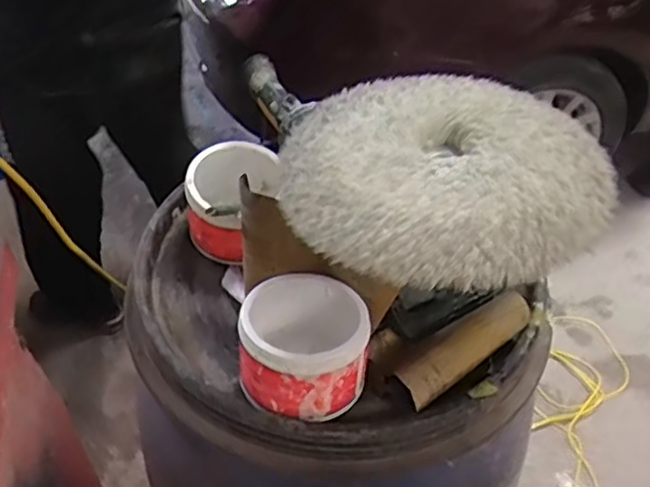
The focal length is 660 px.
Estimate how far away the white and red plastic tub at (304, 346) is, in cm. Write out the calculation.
Endpoints: (307, 273), (307, 421)
True size ≈ 12.7 cm
Size in pixels = 421 - 273 = 148 px
Depth = focal length · true size / size in pixels = 660 · 12.7 / 148 = 56.6 cm
